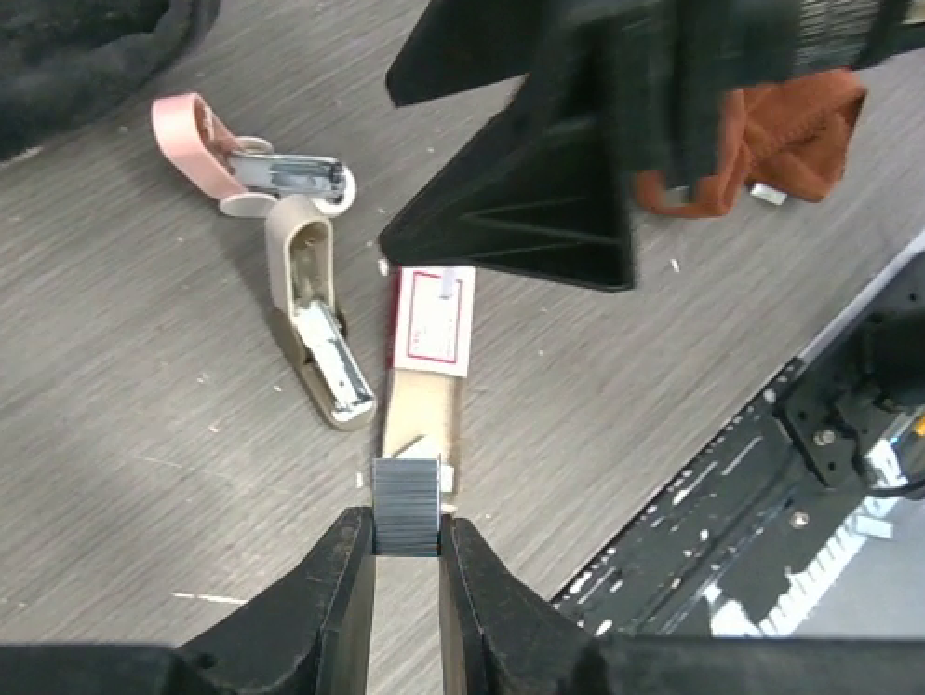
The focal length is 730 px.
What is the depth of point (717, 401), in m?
0.440
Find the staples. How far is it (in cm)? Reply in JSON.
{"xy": [406, 509], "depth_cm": 13.8}
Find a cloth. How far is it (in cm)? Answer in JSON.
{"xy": [777, 131], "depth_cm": 41.4}
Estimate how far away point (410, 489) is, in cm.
13.7
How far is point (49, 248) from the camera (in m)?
0.304
